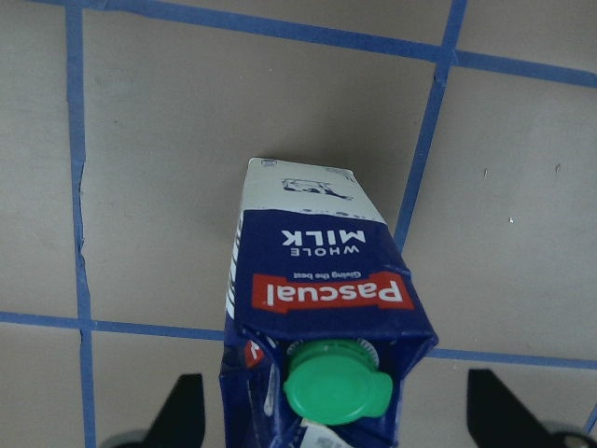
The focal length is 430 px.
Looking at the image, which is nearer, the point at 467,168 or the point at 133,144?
the point at 133,144

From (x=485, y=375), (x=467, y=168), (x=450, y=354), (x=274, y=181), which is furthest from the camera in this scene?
(x=450, y=354)

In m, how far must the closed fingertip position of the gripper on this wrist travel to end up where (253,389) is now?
0.035

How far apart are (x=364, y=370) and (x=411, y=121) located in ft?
0.686

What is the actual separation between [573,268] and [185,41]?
0.345 meters

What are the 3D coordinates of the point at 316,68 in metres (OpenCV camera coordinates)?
(0.011, -0.102, 0.286)

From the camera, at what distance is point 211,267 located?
339 millimetres

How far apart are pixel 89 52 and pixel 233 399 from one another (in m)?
0.231

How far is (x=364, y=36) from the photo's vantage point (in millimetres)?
280

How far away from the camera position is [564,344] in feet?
1.273

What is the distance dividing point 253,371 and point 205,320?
0.185m

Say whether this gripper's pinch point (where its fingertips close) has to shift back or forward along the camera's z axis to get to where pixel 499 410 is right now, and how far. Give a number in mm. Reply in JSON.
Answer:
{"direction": "back", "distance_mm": 39}

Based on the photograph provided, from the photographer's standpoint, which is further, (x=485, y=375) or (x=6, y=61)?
(x=6, y=61)

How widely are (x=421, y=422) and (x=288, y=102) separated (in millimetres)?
322

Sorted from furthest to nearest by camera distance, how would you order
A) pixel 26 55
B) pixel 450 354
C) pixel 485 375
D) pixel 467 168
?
1. pixel 450 354
2. pixel 467 168
3. pixel 26 55
4. pixel 485 375

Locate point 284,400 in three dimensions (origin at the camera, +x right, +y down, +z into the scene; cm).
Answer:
(-0.6, 6.0, 14.8)

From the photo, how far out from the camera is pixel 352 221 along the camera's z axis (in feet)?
0.668

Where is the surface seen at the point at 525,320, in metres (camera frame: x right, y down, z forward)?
(0.195, 0.084, 0.375)

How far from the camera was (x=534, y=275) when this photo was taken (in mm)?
358

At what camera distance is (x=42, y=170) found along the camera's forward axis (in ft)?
0.991

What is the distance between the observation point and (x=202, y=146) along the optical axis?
30.2 cm

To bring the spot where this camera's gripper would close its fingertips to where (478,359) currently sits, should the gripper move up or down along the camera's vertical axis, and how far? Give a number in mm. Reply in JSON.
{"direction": "down", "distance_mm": 64}

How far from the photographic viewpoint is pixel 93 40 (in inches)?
10.72

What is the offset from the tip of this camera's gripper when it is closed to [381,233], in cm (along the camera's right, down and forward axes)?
(2.5, -5.3, 3.7)

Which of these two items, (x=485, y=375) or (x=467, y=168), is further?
(x=467, y=168)

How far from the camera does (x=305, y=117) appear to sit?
298 millimetres

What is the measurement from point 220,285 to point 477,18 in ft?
0.861
